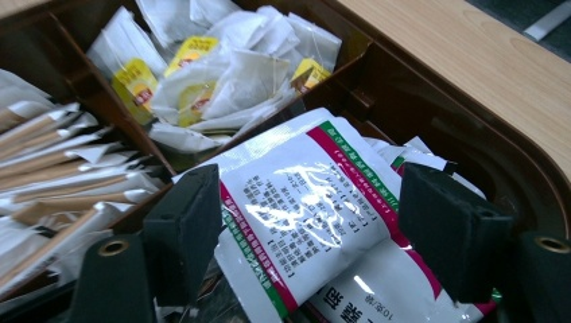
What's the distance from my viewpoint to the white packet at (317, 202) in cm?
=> 11 cm
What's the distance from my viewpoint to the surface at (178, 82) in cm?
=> 14 cm
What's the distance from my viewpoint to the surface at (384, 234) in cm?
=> 12 cm
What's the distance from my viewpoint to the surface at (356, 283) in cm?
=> 12 cm
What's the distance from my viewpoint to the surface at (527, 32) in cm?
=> 121 cm
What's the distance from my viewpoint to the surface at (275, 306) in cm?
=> 10 cm
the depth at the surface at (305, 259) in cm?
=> 10 cm
